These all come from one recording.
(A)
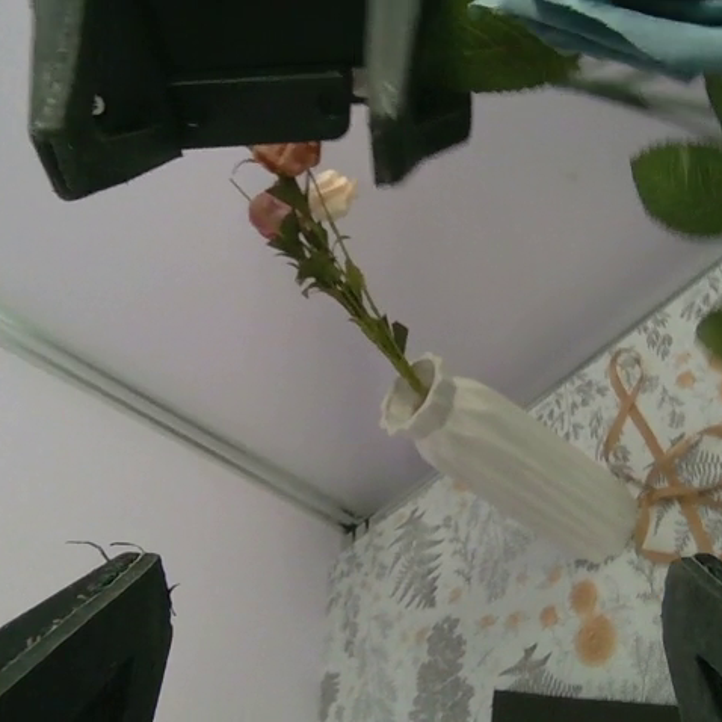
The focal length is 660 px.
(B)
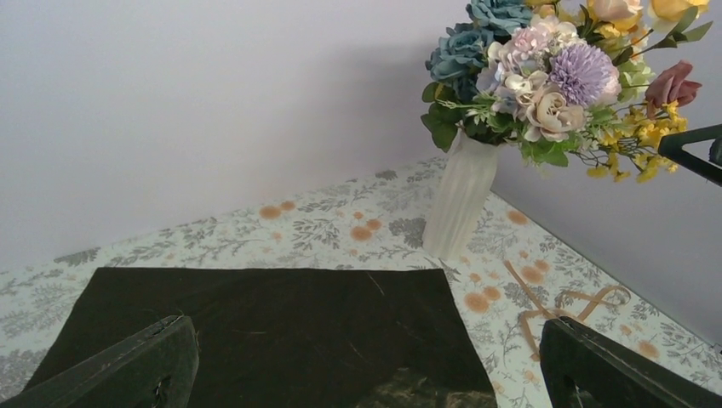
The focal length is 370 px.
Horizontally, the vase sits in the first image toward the right.
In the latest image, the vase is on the right.
